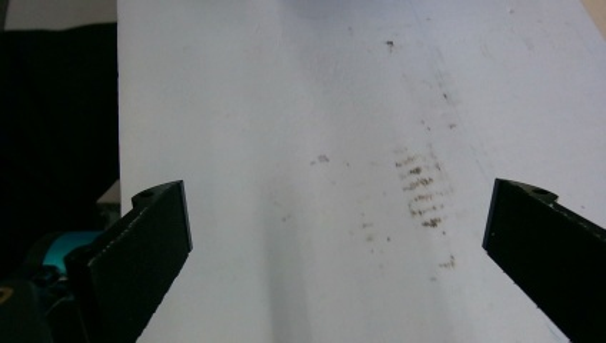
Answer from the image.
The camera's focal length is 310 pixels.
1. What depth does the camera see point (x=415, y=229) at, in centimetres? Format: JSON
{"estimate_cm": 25.1}
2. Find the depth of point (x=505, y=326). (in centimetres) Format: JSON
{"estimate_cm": 23.3}
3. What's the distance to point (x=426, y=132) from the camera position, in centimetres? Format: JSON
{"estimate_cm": 28.2}
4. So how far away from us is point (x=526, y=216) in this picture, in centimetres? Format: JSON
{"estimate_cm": 8.1}
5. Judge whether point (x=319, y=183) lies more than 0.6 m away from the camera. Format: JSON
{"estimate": false}
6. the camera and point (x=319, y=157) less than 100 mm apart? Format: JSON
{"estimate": false}
